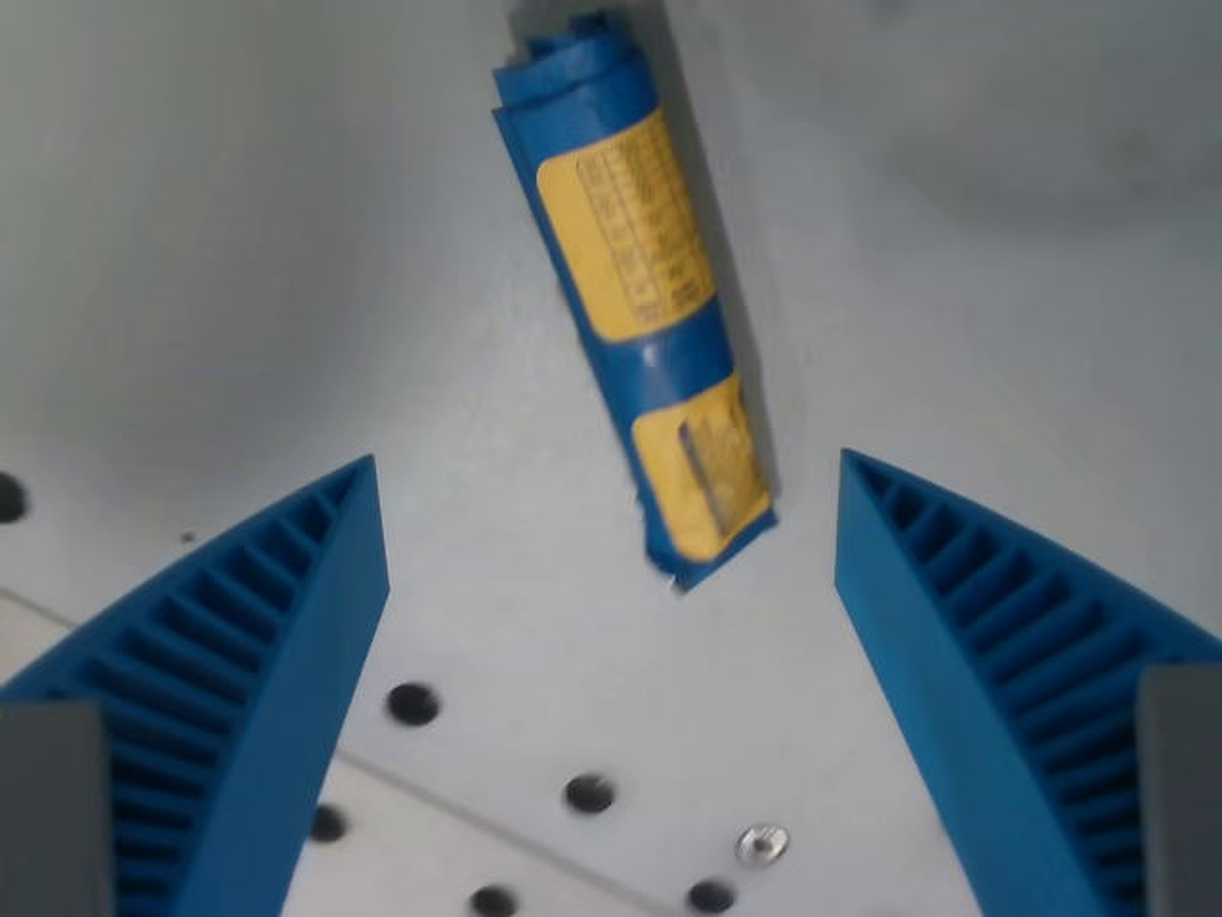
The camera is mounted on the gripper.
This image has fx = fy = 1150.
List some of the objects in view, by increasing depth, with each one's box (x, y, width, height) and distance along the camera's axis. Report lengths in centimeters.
1. blue rolled tube: [495, 13, 282, 575]; 27.2 cm
2. metal screw: [735, 823, 55, 44]; 40.9 cm

